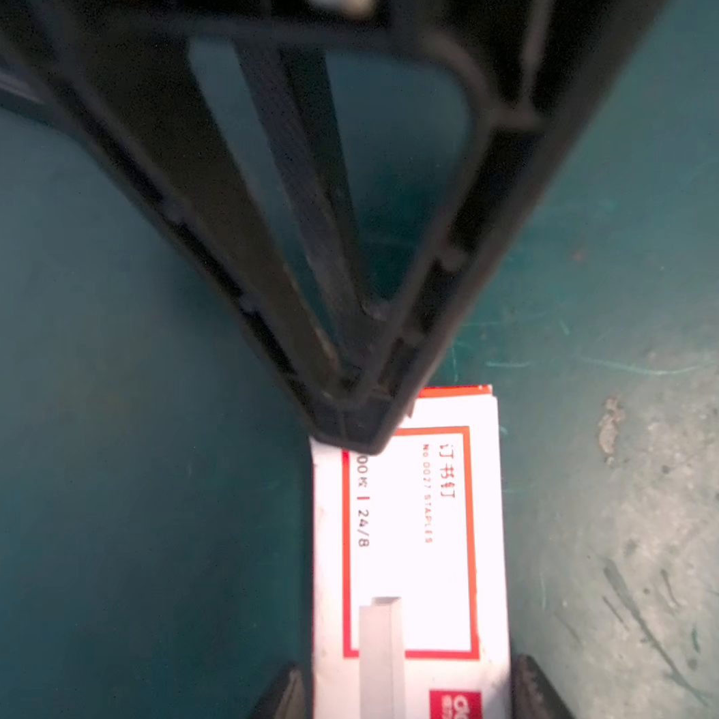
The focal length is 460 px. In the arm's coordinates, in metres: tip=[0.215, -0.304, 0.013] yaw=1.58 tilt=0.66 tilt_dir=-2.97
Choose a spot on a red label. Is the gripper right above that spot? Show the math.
Red label: pixel (456, 706)
Going straight down, the gripper lands at: (402, 672)
Offset right in the image ≈ 0.011 m
Offset up in the image ≈ -0.006 m
Image right, in the arm's axes = (cos(yaw), sin(yaw)) = (cos(1.58), sin(1.58)) = (-0.009, 1.000)
Image up, in the arm's axes = (-sin(yaw), cos(yaw)) = (-1.000, -0.009)
Move = offset right × image right + offset up × image up = 0.011 × (-0.009, 1.000) + (-0.006) × (-1.000, -0.009) = (0.006, 0.011) m
New position = tip + move = (0.215, -0.304) + (0.006, 0.011) = (0.221, -0.293) m
Distance to move = √(0.006² + 0.011²) = 0.013 m
Lined up (within 0.02 m)? 0.013 < 0.02, so yes
